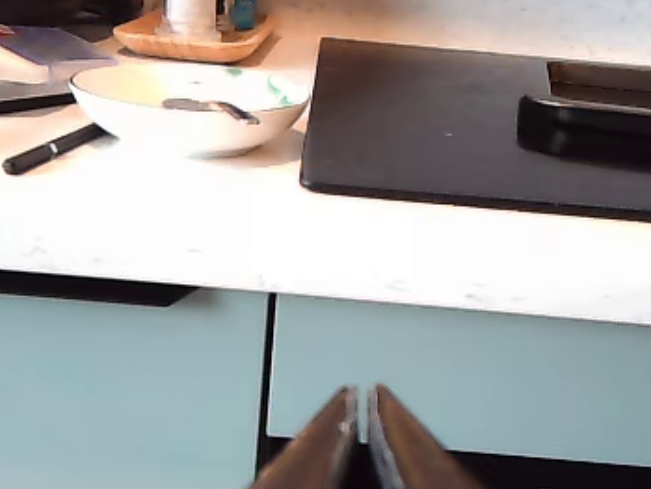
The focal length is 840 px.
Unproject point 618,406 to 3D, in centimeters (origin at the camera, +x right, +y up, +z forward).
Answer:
(13.2, -7.3, 37.8)

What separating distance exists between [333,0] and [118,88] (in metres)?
0.477

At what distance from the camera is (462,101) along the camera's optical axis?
0.640 m

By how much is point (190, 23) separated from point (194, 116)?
1.104ft

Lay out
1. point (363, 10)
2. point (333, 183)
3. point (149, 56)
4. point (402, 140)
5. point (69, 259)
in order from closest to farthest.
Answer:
point (69, 259) < point (333, 183) < point (402, 140) < point (149, 56) < point (363, 10)

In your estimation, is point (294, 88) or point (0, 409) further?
point (294, 88)

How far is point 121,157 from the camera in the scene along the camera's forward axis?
44.1 cm

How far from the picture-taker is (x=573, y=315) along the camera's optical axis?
35.2 centimetres

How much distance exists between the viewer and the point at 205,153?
17.52 inches

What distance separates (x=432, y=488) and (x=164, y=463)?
0.313 m

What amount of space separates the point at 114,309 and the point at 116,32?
1.414ft

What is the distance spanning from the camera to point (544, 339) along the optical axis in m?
0.364

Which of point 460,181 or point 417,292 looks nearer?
point 417,292

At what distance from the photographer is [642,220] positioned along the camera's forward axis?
415 mm

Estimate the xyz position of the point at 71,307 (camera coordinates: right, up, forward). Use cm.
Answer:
(-10.7, -2.7, 35.9)

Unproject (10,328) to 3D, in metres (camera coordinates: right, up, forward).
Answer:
(-0.134, -0.036, 0.362)

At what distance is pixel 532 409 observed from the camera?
0.379 metres

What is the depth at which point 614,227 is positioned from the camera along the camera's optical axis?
1.327 ft

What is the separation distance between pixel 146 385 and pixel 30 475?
7.2cm

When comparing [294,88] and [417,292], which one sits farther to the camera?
[294,88]

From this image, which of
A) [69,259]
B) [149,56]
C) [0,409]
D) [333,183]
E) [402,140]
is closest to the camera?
[69,259]

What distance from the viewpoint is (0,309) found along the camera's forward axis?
1.177 ft
